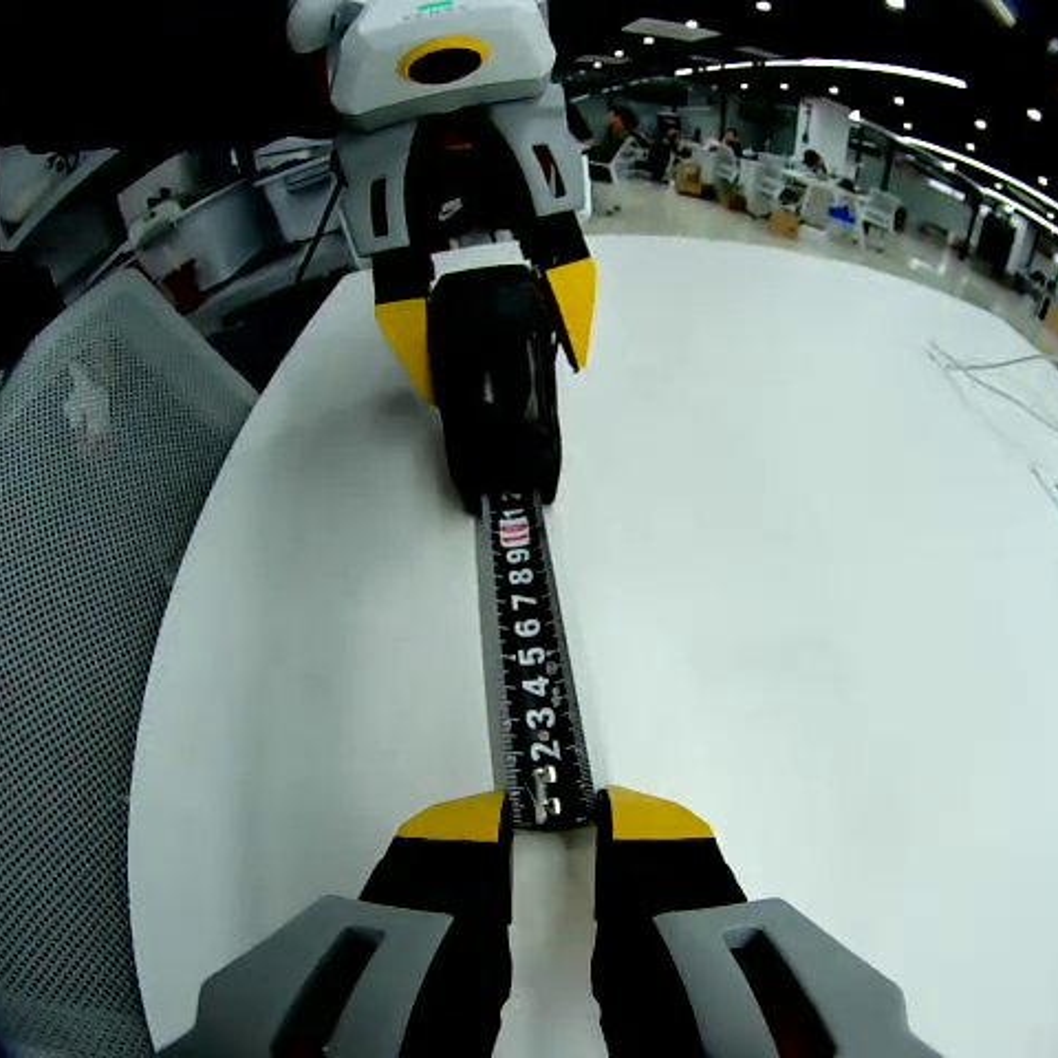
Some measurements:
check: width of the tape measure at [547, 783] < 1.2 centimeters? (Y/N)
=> N
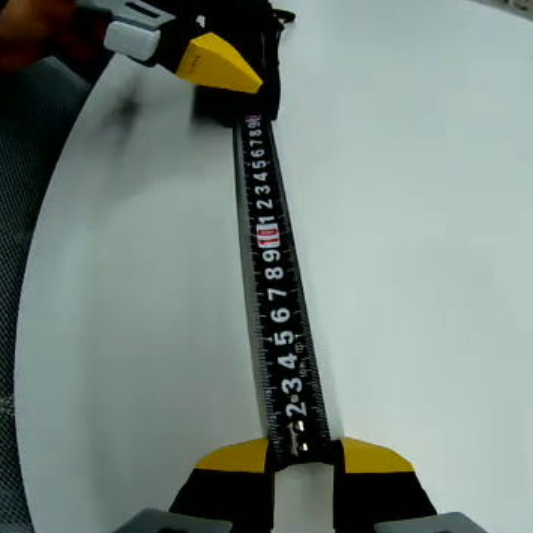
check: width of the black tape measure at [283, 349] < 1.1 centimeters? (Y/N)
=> N
